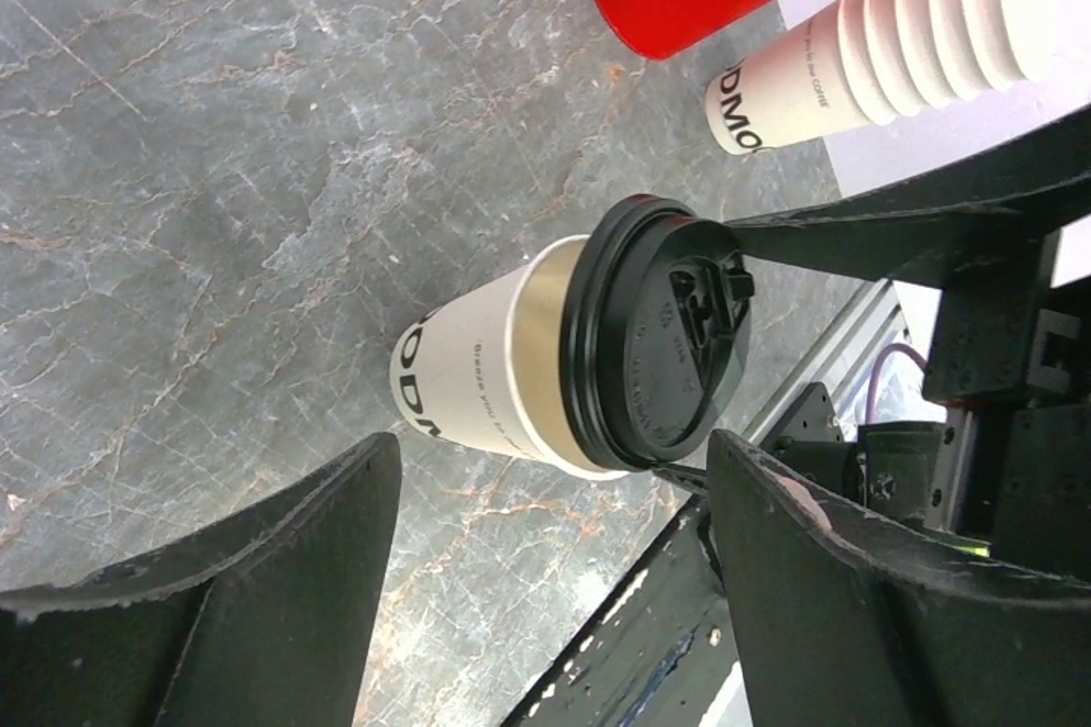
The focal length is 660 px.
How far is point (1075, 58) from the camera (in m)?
0.504
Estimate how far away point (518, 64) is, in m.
0.371
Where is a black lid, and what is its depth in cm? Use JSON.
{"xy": [662, 283], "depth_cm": 19.7}
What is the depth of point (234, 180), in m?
0.265
